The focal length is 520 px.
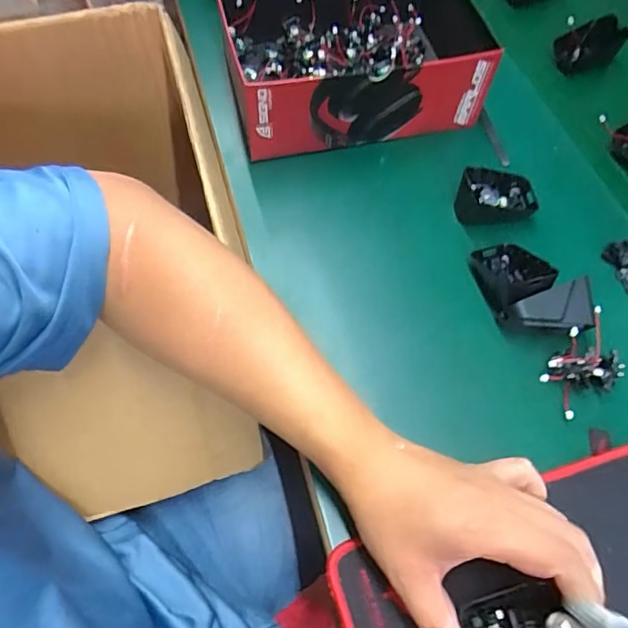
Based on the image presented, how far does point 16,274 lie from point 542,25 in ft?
2.099

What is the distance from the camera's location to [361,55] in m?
0.566

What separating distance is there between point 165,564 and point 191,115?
38.3 centimetres

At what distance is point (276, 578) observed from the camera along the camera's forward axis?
50.9cm

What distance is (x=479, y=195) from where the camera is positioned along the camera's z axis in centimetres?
47.0

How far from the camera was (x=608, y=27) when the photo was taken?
1.860 ft

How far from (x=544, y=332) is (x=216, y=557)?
349 millimetres

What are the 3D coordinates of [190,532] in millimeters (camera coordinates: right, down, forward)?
(-115, 202, 488)

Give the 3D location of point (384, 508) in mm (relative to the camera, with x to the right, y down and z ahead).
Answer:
(41, 116, 320)

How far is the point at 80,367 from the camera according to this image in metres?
0.386

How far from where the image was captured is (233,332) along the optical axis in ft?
1.064

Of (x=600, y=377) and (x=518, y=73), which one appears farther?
(x=518, y=73)

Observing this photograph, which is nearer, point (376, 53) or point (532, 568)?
point (532, 568)

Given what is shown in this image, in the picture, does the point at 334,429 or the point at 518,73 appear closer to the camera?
the point at 334,429

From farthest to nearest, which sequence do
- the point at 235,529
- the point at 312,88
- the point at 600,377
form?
the point at 235,529 → the point at 312,88 → the point at 600,377

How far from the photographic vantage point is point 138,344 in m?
0.345

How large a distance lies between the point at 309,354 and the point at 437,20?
0.403 metres

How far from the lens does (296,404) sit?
0.335 meters

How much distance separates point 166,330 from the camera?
327mm

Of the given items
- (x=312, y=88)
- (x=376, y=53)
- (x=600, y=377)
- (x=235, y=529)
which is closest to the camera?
(x=600, y=377)

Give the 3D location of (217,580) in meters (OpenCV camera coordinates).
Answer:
(-0.088, 0.240, 0.478)

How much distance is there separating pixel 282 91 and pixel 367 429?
0.293m

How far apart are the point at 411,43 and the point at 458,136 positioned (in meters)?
0.125
